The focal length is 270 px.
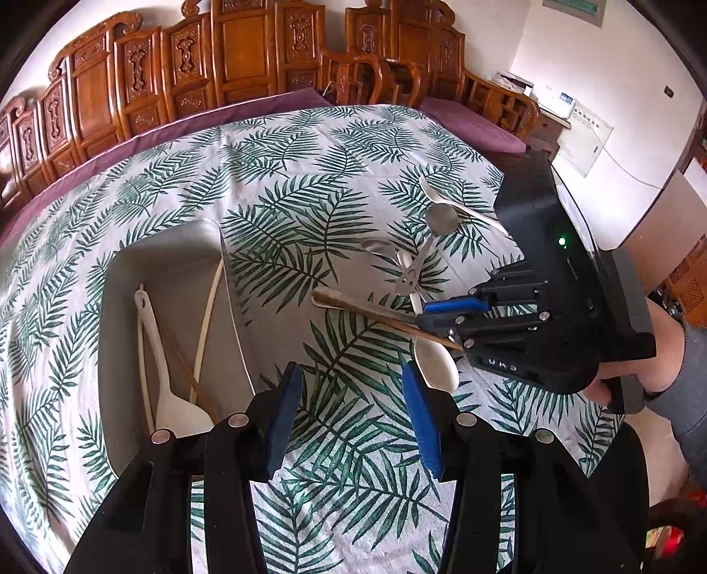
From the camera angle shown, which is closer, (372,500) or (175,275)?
(372,500)

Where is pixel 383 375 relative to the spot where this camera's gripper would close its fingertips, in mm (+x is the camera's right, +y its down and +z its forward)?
(24, 25, 81)

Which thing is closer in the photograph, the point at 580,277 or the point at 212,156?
the point at 580,277

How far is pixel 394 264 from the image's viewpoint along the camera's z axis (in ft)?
0.90

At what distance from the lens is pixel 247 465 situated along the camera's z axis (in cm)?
6.4

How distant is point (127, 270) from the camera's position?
0.20 m

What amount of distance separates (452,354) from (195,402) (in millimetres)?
220

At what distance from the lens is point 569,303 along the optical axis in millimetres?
96

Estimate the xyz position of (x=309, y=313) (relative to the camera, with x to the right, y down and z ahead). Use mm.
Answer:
(-38, 11, 235)

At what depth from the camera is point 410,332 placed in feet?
0.76

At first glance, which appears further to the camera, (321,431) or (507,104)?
(507,104)

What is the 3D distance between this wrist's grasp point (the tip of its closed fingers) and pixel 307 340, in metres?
0.10

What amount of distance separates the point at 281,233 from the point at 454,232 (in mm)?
208

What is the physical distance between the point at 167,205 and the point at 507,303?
0.41 meters

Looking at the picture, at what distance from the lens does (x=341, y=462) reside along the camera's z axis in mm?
171

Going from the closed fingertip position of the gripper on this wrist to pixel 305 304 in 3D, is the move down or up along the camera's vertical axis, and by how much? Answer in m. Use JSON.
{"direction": "up", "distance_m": 0.031}

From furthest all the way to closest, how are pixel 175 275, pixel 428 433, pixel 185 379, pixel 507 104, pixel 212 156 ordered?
pixel 507 104, pixel 212 156, pixel 175 275, pixel 185 379, pixel 428 433

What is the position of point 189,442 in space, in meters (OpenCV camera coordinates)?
(-0.054, 0.047, 0.069)

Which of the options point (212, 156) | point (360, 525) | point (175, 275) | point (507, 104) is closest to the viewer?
point (360, 525)

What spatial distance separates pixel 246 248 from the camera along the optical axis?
26.7 cm

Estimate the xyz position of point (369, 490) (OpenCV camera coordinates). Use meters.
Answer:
(0.012, 0.137, 0.161)

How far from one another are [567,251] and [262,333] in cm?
21.7

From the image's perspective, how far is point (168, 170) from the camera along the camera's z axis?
1.142 ft

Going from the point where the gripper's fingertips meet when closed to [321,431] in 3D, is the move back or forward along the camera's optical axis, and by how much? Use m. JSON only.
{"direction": "forward", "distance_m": 0.052}

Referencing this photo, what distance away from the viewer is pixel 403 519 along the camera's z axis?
0.489ft

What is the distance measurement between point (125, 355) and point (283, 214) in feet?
0.74
